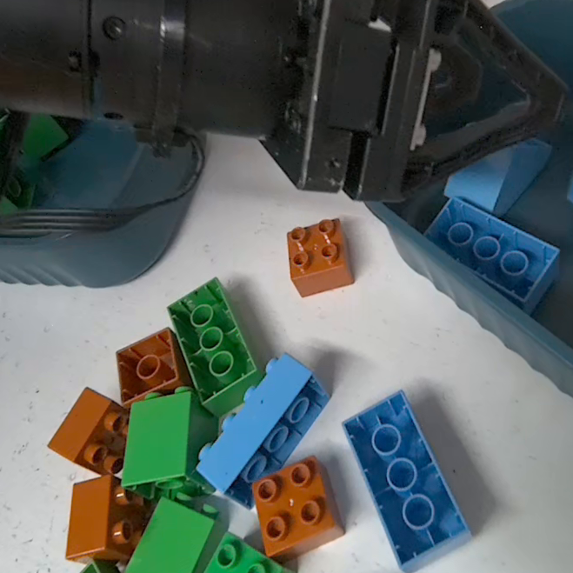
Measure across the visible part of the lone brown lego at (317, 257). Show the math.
Actual size ≈ 3.5 cm
Endpoints: (311, 226), (325, 291)
Apparent size = √((325 - 311)² + (291 - 226)²) = 66 px
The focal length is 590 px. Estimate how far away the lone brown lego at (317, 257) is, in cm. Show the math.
Distance = focal length × actual size / apparent size = 590 × 3.5 / 66 = 31.3 cm
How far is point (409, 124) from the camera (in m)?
0.17
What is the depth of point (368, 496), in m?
0.27
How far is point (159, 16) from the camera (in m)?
0.16
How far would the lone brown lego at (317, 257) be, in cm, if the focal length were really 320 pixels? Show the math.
Distance = focal length × actual size / apparent size = 320 × 3.5 / 66 = 17.0 cm
